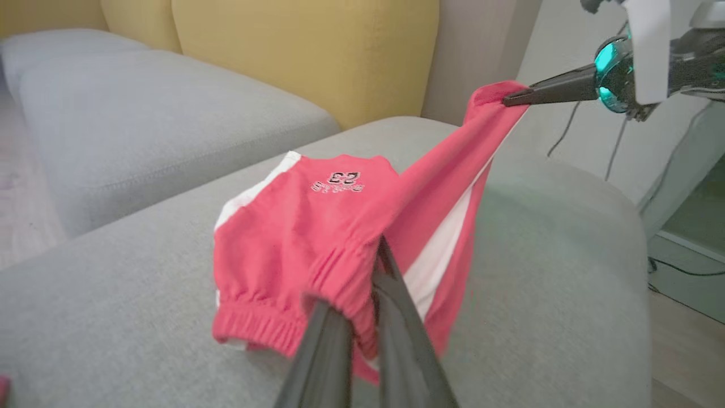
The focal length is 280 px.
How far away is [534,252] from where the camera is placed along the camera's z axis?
0.917 feet

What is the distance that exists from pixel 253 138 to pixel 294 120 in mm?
115

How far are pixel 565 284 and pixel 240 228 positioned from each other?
11.48 inches

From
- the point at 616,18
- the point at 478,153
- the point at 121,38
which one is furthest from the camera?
the point at 121,38

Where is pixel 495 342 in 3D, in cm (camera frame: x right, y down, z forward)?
(9.5, 9.1, 19.9)

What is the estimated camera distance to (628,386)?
7.41 inches

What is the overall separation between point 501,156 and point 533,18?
2.217 feet

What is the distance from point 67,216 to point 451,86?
95.0 centimetres

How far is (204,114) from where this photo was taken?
0.559 m

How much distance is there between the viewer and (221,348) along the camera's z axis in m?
0.179

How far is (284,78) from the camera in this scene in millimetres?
837

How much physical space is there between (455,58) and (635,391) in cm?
86.3

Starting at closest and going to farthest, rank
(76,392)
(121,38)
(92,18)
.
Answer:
1. (76,392)
2. (121,38)
3. (92,18)

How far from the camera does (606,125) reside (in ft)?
2.776

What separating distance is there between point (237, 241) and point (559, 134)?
110.4 cm

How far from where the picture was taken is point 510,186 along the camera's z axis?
38.3 centimetres

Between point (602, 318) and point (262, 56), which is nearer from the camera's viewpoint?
point (602, 318)

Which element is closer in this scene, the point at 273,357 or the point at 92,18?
the point at 273,357

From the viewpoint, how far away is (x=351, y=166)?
1.160 feet

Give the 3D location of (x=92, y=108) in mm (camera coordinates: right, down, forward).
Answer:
(-577, -232, 560)

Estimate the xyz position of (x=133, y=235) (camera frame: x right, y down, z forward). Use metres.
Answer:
(-0.227, 0.018, 0.267)

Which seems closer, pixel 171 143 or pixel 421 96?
pixel 171 143

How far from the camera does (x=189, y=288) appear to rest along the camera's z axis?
0.698 feet
